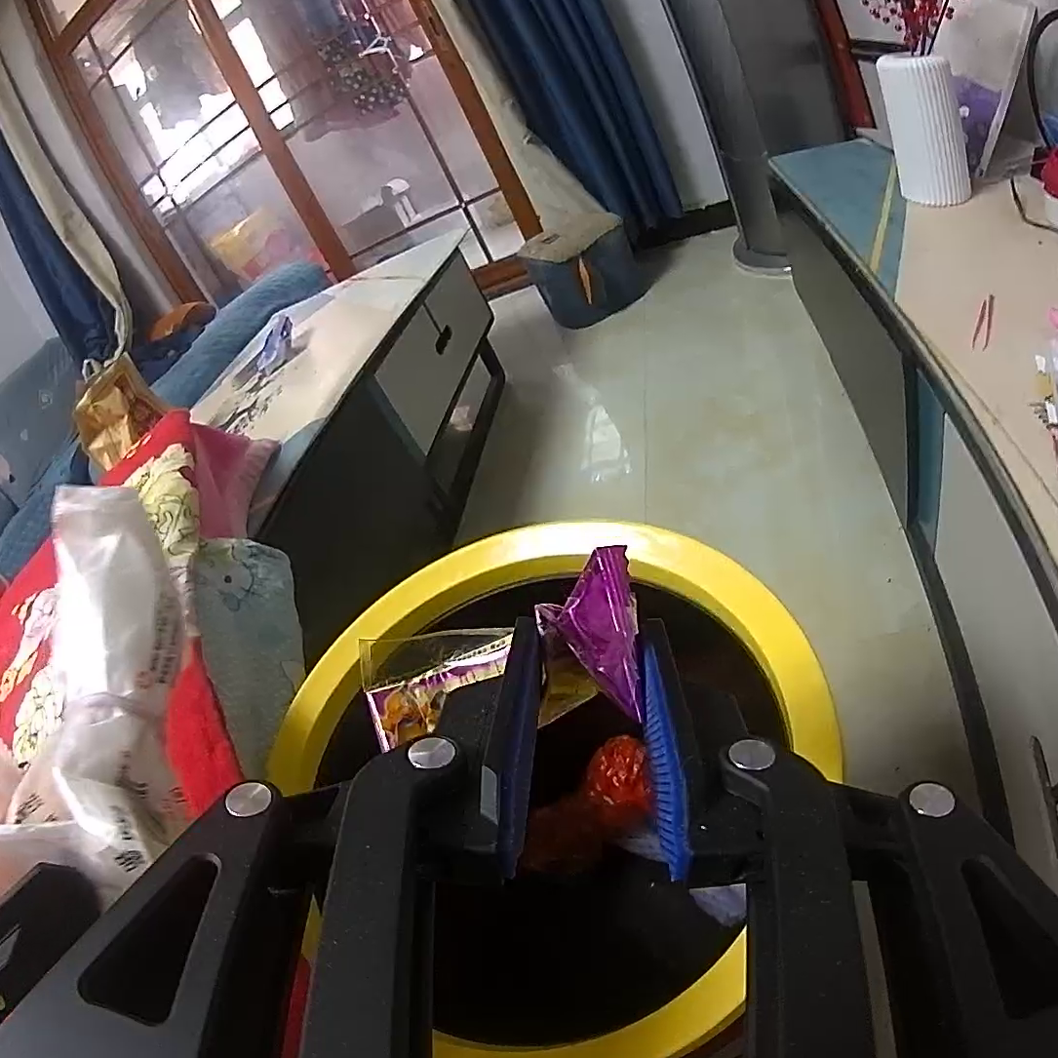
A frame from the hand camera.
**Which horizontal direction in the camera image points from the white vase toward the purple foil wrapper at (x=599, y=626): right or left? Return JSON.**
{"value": "left"}

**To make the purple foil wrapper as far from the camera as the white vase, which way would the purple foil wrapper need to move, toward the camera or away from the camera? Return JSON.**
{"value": "away from the camera"}

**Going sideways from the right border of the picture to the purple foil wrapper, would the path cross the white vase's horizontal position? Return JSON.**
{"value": "yes"}

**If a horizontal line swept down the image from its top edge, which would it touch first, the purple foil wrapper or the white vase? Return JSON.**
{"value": "the white vase"}

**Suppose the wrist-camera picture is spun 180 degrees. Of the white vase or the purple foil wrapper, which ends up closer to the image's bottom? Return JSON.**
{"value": "the white vase"}

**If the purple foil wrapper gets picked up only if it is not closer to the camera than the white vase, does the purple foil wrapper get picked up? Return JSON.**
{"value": "no"}

